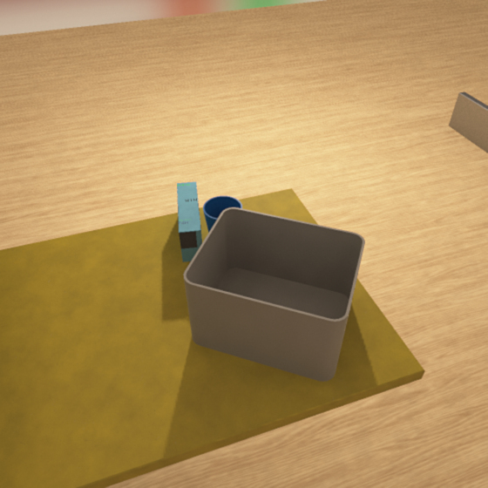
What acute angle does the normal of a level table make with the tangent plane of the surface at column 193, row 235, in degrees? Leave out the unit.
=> 1
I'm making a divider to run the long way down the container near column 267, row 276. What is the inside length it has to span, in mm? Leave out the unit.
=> 269
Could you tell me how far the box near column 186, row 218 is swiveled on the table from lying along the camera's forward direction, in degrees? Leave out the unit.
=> 7
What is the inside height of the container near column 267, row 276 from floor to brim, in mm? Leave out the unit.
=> 164
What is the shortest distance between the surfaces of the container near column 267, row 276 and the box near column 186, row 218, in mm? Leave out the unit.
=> 61
